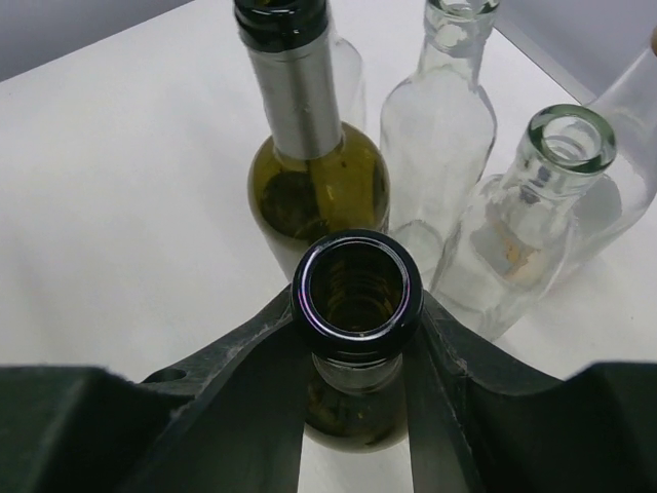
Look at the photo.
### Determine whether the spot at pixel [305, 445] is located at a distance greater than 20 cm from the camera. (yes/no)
yes

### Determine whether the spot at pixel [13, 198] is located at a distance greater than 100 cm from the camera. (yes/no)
no

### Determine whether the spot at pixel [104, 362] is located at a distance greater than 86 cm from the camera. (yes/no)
no

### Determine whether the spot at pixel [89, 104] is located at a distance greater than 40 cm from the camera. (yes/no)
yes

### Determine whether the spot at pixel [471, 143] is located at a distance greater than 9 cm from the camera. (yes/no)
yes

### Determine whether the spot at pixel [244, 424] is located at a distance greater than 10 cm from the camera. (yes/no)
no

